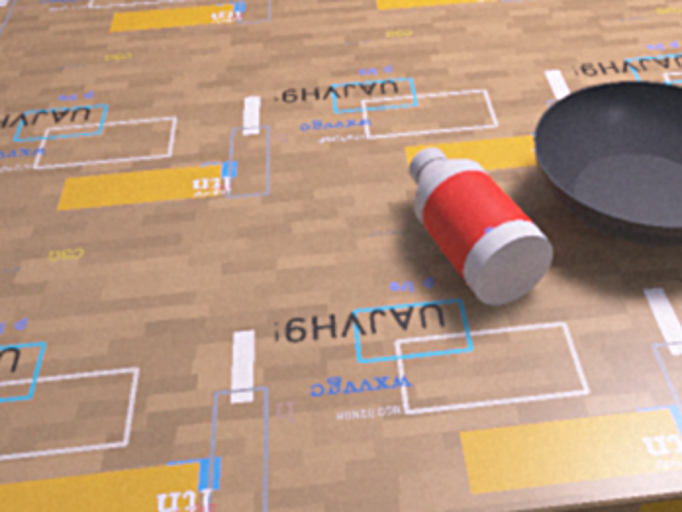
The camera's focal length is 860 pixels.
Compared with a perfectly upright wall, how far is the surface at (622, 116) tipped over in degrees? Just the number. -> 37
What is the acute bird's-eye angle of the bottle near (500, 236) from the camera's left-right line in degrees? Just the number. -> 67
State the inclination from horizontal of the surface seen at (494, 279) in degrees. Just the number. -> 90
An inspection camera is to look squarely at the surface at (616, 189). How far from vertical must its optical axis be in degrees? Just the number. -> 0
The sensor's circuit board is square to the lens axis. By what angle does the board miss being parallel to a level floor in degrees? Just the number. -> 46
